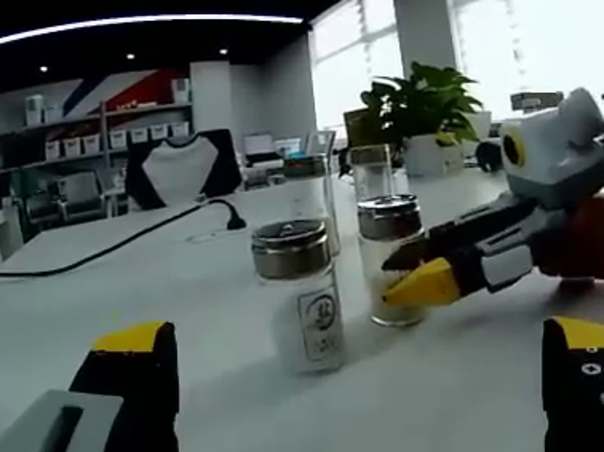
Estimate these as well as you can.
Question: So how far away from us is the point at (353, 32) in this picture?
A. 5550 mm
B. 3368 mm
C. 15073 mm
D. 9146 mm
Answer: B

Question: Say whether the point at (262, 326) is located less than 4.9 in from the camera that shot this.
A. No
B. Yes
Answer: A

